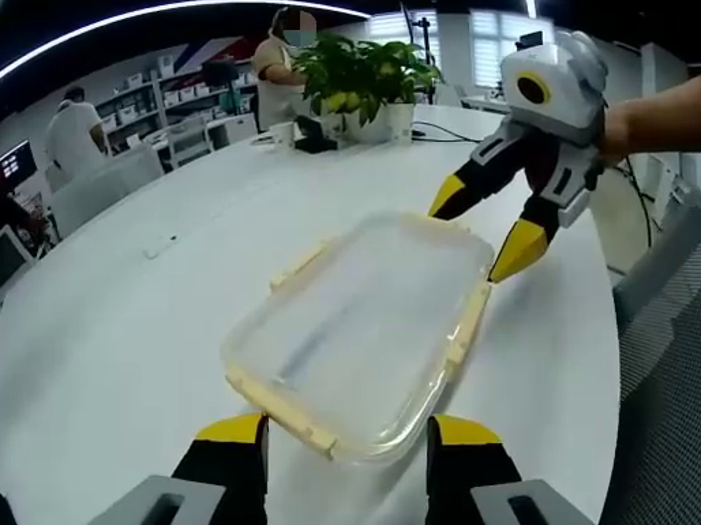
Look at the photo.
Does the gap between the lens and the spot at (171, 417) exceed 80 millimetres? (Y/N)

Y

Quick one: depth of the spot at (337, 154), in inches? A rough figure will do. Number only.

26

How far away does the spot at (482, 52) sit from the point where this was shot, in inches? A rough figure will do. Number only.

146

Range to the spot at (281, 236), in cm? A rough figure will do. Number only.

36

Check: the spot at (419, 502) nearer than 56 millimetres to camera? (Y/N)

N

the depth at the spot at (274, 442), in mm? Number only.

153

